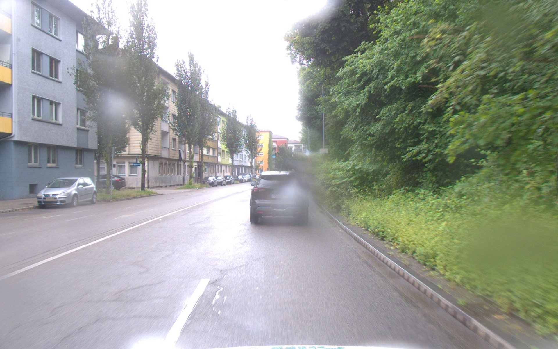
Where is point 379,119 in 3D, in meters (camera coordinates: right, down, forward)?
(3.32, -1.71, 16.20)

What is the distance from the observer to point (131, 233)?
12.1m

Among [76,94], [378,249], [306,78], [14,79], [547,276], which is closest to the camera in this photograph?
[547,276]

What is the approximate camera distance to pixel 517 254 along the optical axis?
5.49 meters

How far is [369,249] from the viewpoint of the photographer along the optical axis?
9.62m

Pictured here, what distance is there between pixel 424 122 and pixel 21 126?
76.9 feet

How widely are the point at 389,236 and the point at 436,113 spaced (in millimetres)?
7187

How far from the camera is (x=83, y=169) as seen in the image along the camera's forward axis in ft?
115

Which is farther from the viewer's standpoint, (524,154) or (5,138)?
(5,138)

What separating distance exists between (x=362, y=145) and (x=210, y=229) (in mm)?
7461

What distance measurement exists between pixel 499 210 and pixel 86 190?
21.9m

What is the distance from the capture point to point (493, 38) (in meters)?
5.32

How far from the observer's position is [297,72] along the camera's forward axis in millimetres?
46732

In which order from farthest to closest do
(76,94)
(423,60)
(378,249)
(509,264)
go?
(76,94), (423,60), (378,249), (509,264)

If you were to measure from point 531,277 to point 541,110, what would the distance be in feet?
6.57

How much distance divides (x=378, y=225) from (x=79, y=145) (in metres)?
29.2

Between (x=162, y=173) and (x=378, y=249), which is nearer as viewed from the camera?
(x=378, y=249)

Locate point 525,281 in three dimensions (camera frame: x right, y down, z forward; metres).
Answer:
(2.52, 1.09, 4.88)

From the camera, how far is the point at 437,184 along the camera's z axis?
14.0m

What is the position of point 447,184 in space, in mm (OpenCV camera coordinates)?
(4865, 365, 13873)

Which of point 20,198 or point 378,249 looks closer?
point 378,249

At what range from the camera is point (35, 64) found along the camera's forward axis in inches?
1163

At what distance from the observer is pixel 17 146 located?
2704cm
